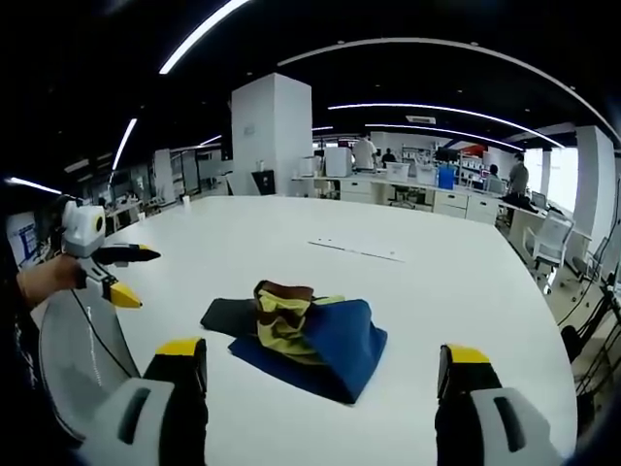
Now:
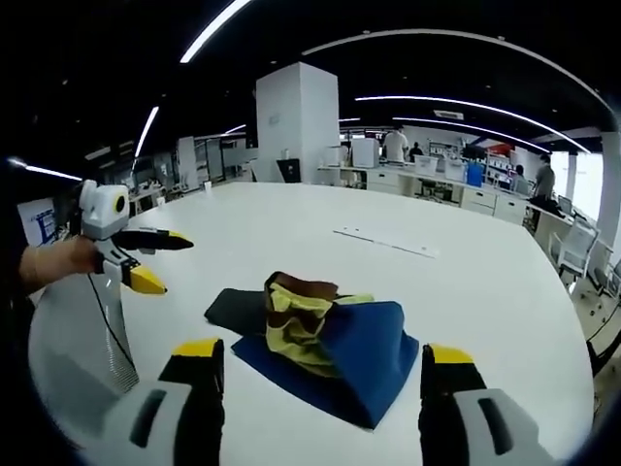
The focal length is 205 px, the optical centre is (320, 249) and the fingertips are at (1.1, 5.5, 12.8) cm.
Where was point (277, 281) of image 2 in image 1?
[263, 288]
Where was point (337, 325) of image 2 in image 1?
[315, 321]
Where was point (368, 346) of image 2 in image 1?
[341, 335]
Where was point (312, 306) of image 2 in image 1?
[293, 305]
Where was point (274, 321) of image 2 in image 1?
[263, 321]
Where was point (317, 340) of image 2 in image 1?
[300, 334]
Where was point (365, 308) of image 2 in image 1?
[337, 306]
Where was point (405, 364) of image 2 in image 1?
[375, 350]
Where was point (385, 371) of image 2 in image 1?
[358, 356]
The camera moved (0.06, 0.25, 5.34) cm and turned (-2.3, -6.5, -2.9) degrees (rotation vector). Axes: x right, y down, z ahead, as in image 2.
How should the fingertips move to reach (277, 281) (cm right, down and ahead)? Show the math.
Same point in image 1: (263, 288)
Lens distortion: small
With the camera's turn undone = (263, 288) rotated by (2.3, 6.5, 2.9) degrees = (286, 276)
Disparity in x = 286 - 277 = 9 px, too small to triangulate
Depth by eye: about 24.2 cm
Right of the camera: about -5.3 cm
Down from the camera: about 3.8 cm
Offset = (right, down, depth) - fingertips = (-5.3, 3.8, 24.2) - (1.1, 5.5, 12.8) = (-6.4, -1.7, 11.4) cm
If I closed now, would that point be between the fingertips? no
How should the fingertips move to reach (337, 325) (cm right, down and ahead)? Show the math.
Same point in image 1: (315, 321)
Lens distortion: small
With the camera's turn undone = (315, 321) rotated by (2.3, 6.5, 2.9) degrees = (335, 312)
Disparity in y = 312 - 325 = -13 px
Pixels from centre = 312 - 249 = 63 px
Depth = (focal length * move down - pixels from centre * move ahead) / disparity = (205 * 0.25 - 63 * 5.34) / (-13) = (51.25 - 336.42) / (-13) = -285.17 / (-13) = 21.9 cm
Right of the camera: about 1.9 cm
Down from the camera: about 8.6 cm
Offset = (right, down, depth) - fingertips = (1.9, 8.6, 21.9) - (1.1, 5.5, 12.8) = (0.8, 3.1, 9.1) cm
If I closed now, would that point be between the fingertips? no
